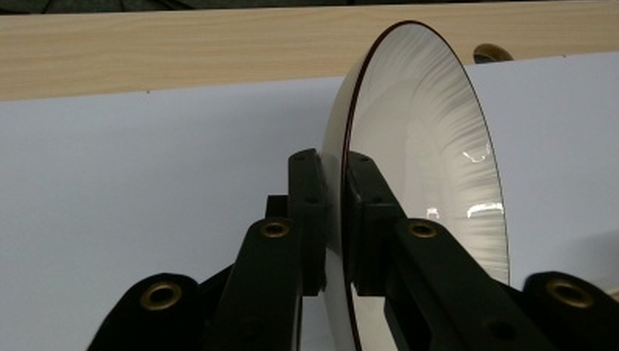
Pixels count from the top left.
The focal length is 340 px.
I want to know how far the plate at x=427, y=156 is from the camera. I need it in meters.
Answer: 0.193
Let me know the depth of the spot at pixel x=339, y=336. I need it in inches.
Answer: 3.5
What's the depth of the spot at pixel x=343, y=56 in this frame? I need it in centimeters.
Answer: 33.4
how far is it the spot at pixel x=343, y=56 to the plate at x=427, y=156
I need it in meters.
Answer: 0.180
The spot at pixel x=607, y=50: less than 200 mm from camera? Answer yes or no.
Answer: No.
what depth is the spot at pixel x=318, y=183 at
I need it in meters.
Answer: 0.095
